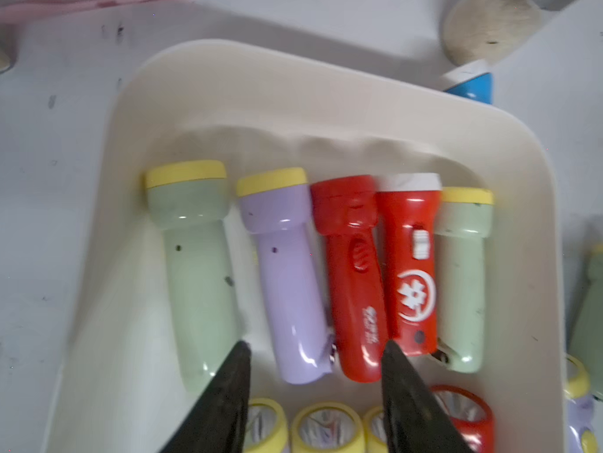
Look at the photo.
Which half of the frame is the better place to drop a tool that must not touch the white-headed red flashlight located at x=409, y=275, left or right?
left

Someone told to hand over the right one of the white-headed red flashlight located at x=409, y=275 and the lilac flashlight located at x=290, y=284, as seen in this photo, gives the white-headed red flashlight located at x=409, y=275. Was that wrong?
no

